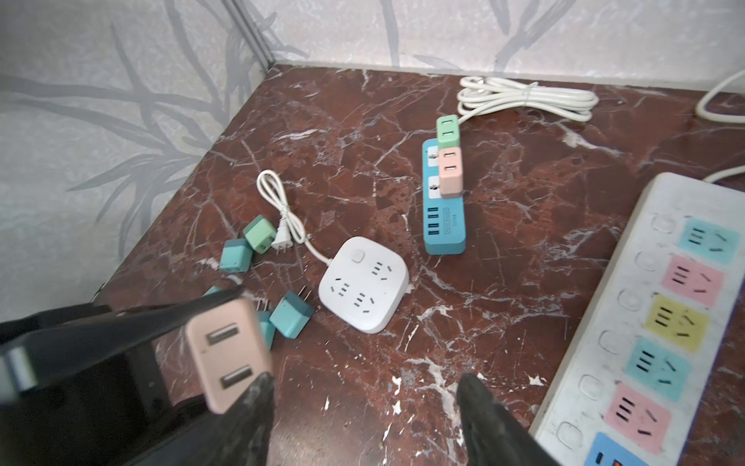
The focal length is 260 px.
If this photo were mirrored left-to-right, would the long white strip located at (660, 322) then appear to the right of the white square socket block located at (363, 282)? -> No.
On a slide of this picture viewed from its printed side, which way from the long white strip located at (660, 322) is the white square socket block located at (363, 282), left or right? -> Left.
